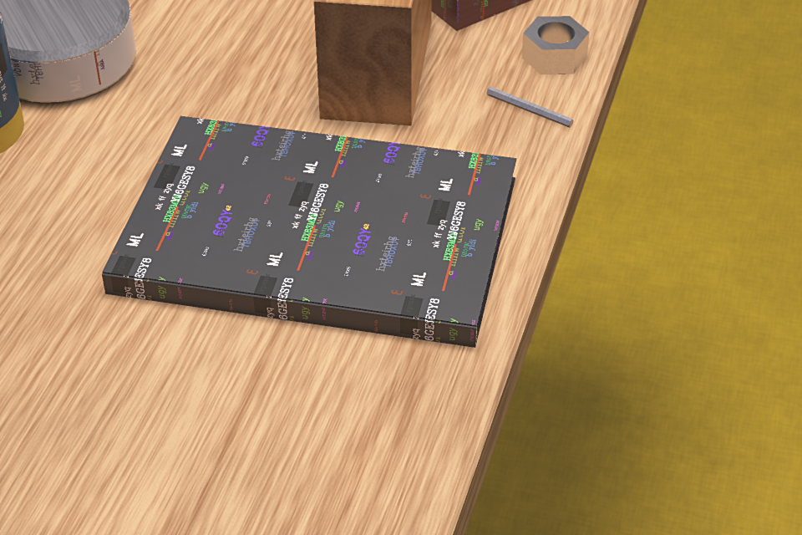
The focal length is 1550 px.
Query: From the camera, how far is the book located at (x=317, y=230)? Give it in millimetres.
Result: About 750 mm.
Query: in the picture how much farther away the surface at (x=611, y=113) is than the surface at (x=109, y=21)
Give it in millimetres.
Result: About 1322 mm.
Query: Find the distance between the surface at (x=192, y=532) and the camera. Give it in millimetres.
Result: About 637 mm.
Query: Are the camera and the surface at (x=647, y=33) separated by more than 5000 mm? (yes/no)
Result: No.
Query: how far past the surface at (x=383, y=34) is the surface at (x=685, y=22), depth-wise
Give it in millimetres.
Result: About 1532 mm.
Query: Tell me how far into the scene the nut located at (x=555, y=45) sits, measured from the camera. Give it in millimetres.
Result: About 855 mm.
Query: Work out how far the book located at (x=317, y=230) is from the nut located at (x=555, y=45). Give it in millimetres.
Result: About 193 mm.
Query: Please report the distance between the lens and the surface at (x=253, y=78). Give it in millimetres.
Result: About 862 mm.
